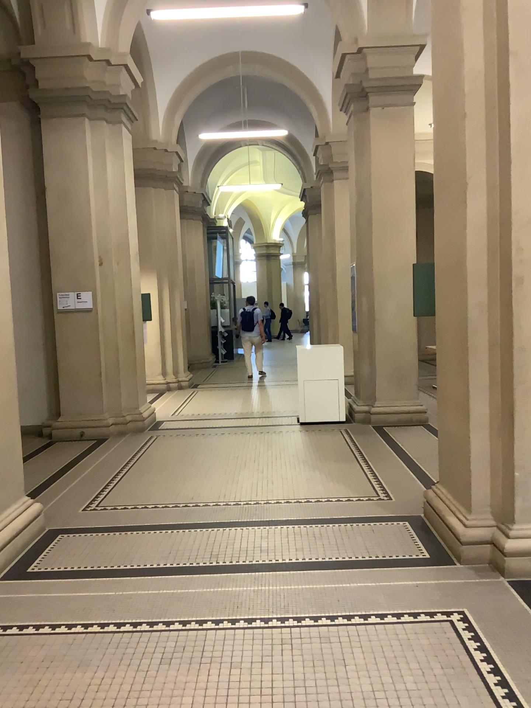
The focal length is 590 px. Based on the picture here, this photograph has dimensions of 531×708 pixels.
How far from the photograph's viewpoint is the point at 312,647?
8.61ft

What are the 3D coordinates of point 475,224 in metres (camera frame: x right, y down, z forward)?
(1.21, -0.70, 3.38)

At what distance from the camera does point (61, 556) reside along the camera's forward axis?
3695 mm

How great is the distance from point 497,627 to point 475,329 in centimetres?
158

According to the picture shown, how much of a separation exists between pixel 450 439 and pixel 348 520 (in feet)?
3.06

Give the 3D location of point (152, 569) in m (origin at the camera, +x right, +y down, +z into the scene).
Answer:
(-0.66, 1.32, 3.47)

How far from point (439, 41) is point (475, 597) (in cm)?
311

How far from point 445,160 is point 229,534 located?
109 inches

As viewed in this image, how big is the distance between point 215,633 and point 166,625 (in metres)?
0.27

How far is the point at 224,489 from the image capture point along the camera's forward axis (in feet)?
16.1

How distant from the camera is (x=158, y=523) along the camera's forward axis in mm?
4223

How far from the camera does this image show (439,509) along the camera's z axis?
12.5ft

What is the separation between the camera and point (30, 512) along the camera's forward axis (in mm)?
4043

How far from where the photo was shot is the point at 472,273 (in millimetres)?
3406

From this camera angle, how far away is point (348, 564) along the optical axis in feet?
11.3

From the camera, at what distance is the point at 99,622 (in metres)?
2.90

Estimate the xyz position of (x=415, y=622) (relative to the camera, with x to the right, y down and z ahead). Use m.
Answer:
(0.71, 1.30, 2.78)
